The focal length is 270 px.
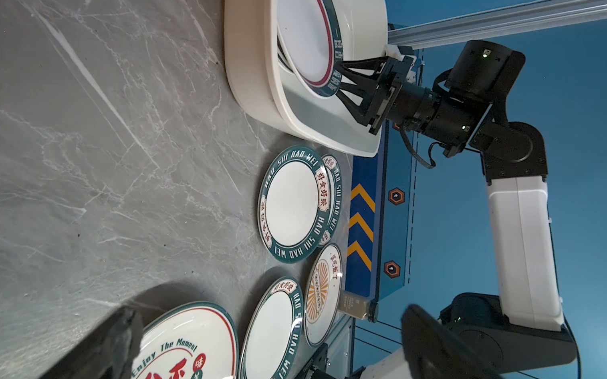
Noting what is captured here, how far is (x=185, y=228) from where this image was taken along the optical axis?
0.28 m

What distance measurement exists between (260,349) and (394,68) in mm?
436

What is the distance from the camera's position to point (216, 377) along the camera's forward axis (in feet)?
1.10

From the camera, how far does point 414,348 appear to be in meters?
0.10

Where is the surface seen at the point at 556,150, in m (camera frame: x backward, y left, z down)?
(-0.669, -0.552, -0.085)

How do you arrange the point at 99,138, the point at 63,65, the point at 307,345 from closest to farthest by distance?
the point at 63,65, the point at 99,138, the point at 307,345

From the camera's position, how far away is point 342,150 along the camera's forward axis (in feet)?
1.37

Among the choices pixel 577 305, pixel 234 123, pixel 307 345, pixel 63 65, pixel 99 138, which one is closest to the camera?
pixel 63 65

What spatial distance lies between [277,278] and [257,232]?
0.351 feet

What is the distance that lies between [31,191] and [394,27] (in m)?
0.83

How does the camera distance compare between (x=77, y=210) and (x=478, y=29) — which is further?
(x=478, y=29)

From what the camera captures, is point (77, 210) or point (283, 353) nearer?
point (77, 210)

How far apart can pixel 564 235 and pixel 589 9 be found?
44.1 cm

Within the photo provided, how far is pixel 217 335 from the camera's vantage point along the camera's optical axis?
1.061 ft

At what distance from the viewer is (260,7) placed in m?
0.24

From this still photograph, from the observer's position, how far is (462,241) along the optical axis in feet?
2.48

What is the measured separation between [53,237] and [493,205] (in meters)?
0.46

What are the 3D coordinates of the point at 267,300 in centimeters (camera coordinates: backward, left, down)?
(-43.1, 5.9, 16.1)

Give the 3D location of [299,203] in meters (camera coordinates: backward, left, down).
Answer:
(-0.472, 0.011, 0.022)

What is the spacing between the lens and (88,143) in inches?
7.34

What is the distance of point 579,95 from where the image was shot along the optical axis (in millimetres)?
646

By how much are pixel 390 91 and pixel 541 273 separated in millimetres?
269

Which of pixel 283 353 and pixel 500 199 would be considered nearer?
pixel 500 199
